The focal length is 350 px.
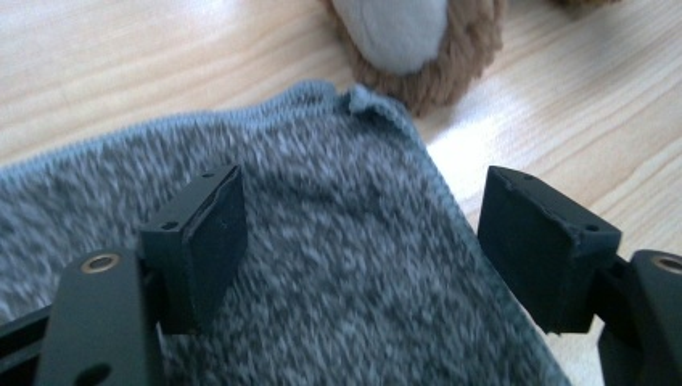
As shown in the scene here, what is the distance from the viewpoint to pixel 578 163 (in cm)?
14.0

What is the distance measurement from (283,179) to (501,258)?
66 millimetres

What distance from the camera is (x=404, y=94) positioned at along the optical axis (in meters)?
0.14

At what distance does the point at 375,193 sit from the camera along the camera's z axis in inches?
4.35

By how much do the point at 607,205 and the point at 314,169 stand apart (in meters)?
0.11

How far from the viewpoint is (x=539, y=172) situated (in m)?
0.14

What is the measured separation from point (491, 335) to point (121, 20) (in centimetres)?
19.5

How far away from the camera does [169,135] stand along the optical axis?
0.11m

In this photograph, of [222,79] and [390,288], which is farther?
[222,79]

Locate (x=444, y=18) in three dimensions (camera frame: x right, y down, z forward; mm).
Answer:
(35, -58, 116)

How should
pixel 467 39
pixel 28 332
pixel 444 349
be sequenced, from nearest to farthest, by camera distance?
pixel 28 332 < pixel 444 349 < pixel 467 39

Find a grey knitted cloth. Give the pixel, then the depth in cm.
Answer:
(322, 266), 10.3 cm

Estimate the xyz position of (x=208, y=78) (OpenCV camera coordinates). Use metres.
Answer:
(-0.056, -0.049, 0.147)

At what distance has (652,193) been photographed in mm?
136

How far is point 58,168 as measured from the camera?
0.364 feet

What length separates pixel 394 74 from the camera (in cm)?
13.4

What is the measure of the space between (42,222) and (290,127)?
8.2 centimetres

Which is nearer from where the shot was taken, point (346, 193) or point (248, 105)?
point (346, 193)
